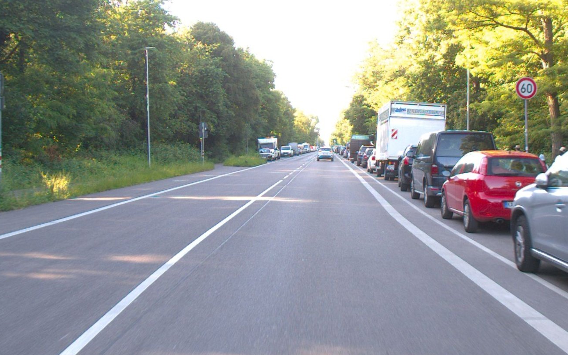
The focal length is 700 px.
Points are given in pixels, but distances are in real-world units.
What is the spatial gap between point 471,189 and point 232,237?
179 inches

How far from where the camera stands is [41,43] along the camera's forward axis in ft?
97.6

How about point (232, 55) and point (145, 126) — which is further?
point (232, 55)

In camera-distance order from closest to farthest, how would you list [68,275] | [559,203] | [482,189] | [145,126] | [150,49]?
[559,203] → [68,275] → [482,189] → [150,49] → [145,126]

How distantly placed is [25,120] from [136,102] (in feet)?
80.2

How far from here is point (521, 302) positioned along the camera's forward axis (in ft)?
23.3

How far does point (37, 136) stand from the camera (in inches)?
1394

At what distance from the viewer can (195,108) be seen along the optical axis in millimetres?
74660

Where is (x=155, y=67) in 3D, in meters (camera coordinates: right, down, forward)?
(-10.37, -8.48, 56.68)

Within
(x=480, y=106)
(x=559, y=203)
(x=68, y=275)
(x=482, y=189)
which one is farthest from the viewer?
(x=480, y=106)

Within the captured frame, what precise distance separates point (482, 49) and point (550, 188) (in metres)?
31.8

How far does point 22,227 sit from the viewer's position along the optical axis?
14730 mm

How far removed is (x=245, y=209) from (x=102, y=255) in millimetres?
7163

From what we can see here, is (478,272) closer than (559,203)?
No

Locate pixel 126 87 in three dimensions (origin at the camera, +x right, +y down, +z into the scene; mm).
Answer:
(-12280, -6729, 55255)

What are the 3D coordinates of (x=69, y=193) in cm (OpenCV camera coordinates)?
(-716, 50, 2392)

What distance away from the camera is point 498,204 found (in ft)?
41.1

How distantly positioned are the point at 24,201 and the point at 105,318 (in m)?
14.6

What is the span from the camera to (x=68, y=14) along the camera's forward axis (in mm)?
31419

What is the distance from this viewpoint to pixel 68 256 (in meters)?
10.4

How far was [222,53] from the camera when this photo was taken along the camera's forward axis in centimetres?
7728

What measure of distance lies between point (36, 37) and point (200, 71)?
44187mm
